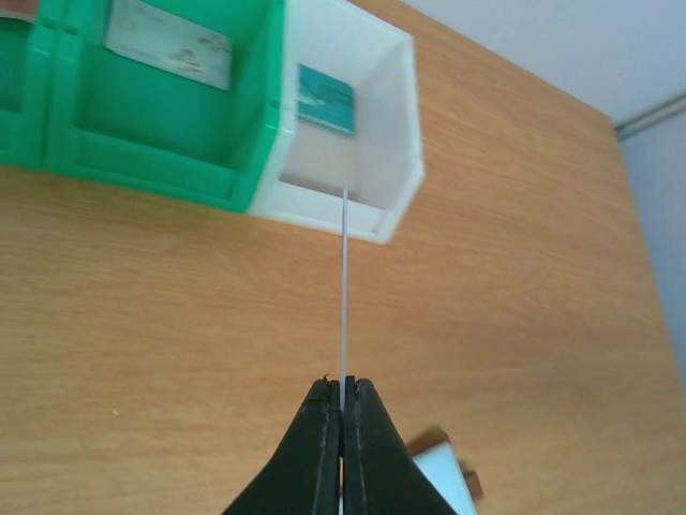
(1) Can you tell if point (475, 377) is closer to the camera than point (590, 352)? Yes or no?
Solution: Yes.
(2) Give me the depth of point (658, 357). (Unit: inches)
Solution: Around 23.3 inches.
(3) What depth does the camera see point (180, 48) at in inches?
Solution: About 12.9 inches.
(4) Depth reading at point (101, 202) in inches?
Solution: 10.8 inches, roughly.
